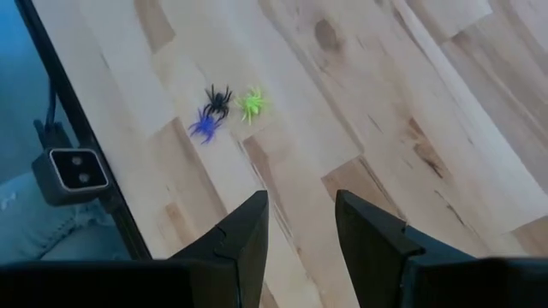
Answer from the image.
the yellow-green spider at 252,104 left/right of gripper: left
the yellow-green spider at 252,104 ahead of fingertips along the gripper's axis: 15.5 centimetres
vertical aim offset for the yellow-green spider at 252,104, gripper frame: 0.9 centimetres up
